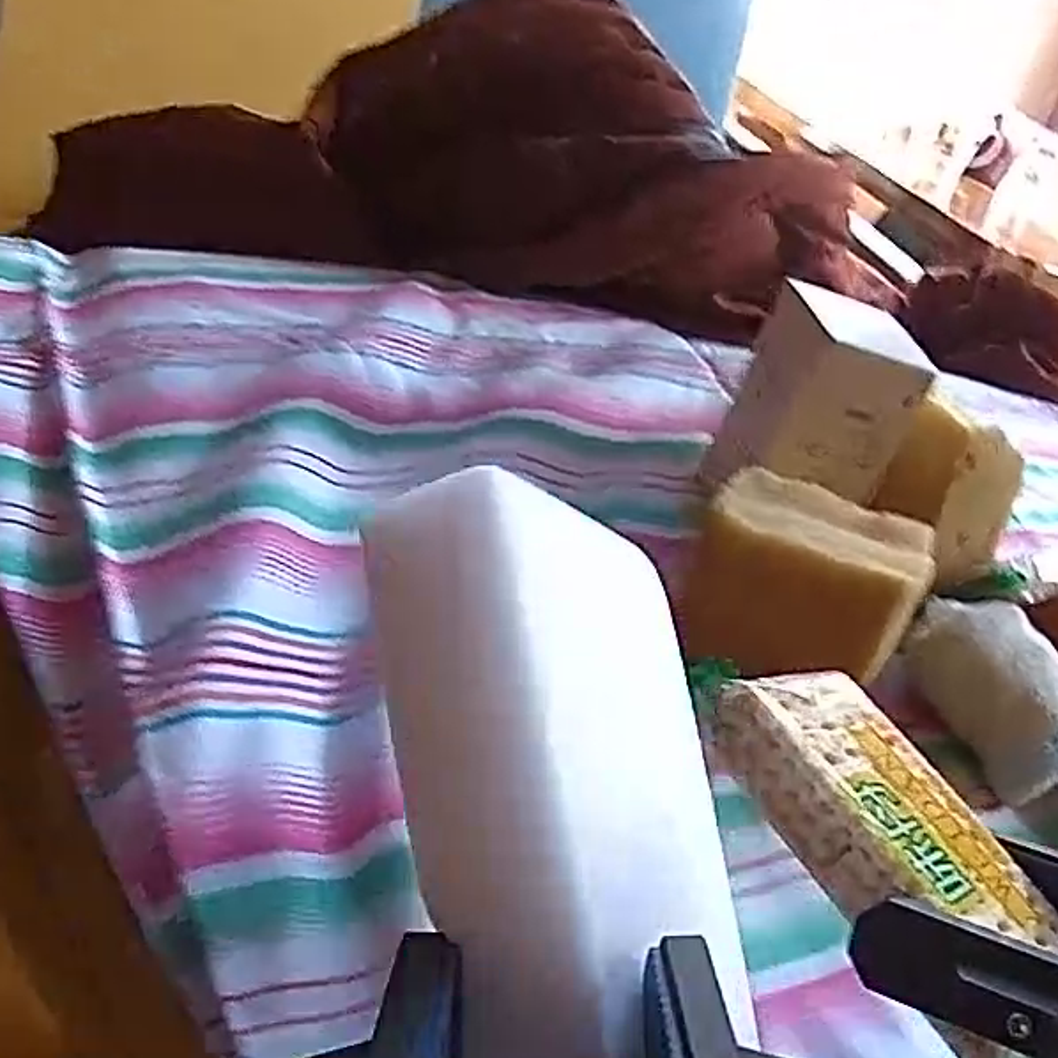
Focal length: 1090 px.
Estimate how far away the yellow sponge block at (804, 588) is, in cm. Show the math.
Real size ~ 7.0 cm
Opposite edges: (696, 553), (908, 623)
Size in the image = sqrt((908 - 696)**2 + (623 - 553)**2) = 223 px
Depth = focal length * real size / size in the image = 1090 * 7.0 / 223 = 34.2 cm
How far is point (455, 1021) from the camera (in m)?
0.11
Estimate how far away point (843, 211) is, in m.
0.52
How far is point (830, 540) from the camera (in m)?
0.33
